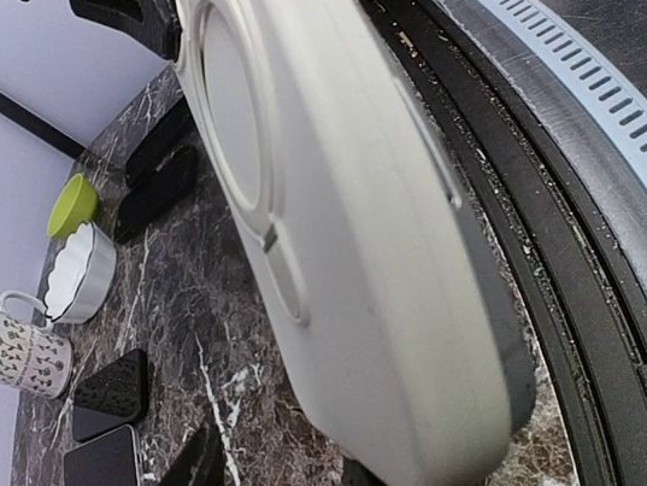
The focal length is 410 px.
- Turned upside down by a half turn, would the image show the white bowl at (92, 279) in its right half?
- Yes
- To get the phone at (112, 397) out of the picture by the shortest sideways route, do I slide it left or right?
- Left
